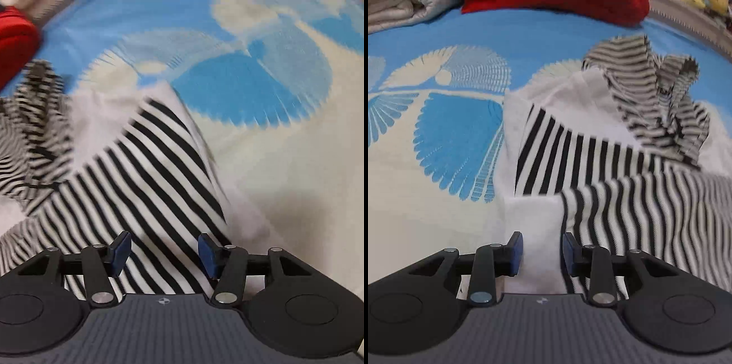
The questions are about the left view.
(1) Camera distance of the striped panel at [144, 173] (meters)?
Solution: Close to 0.236 meters.
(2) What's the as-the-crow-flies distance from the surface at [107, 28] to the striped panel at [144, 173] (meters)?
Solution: Roughly 0.403 meters.
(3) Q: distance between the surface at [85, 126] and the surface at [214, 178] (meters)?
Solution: Roughly 0.202 meters.
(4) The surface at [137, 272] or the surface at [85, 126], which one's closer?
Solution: Going with the surface at [137, 272].
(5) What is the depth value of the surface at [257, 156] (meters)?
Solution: About 0.211 meters from the camera.
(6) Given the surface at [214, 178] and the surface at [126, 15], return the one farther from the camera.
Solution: I think the surface at [126, 15].
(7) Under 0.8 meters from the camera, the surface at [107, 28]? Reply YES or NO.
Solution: YES
